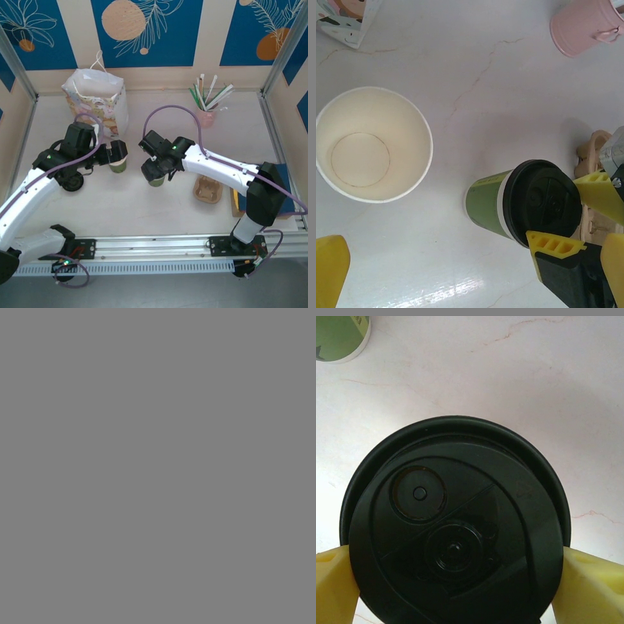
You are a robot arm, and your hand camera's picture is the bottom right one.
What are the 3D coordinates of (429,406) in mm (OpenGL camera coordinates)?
(-33, 53, -206)

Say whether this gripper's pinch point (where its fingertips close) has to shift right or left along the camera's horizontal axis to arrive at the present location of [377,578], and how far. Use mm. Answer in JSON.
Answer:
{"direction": "left", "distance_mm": 26}

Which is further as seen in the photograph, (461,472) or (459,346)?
(459,346)

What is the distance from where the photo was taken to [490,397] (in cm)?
20.9

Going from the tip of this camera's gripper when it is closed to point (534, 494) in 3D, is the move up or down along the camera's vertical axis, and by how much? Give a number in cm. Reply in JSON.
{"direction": "up", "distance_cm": 2.6}

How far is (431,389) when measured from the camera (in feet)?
0.67

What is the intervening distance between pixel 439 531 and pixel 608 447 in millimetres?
190

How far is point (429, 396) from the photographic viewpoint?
205mm

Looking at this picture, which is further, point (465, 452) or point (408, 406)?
point (408, 406)

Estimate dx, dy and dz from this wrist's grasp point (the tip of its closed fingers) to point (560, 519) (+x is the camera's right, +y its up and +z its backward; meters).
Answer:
(0.039, 0.015, -0.002)

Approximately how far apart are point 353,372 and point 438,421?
149 millimetres

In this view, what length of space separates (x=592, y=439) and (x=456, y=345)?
137 millimetres

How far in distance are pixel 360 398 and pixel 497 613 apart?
18.6cm

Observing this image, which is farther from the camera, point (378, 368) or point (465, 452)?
point (378, 368)

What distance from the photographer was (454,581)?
0.09m

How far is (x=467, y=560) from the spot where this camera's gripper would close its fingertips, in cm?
1.1

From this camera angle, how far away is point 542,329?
0.682 feet

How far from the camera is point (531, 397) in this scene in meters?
0.21

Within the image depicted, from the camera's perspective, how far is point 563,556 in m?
0.09

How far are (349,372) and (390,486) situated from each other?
0.526 ft

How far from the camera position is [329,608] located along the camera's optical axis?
0.07 m

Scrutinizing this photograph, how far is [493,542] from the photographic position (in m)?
0.09

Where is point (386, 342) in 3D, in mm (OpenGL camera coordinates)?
(-68, 104, -199)

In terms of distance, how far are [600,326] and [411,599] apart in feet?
0.79

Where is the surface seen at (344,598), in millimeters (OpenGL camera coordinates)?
(-40, -41, -77)
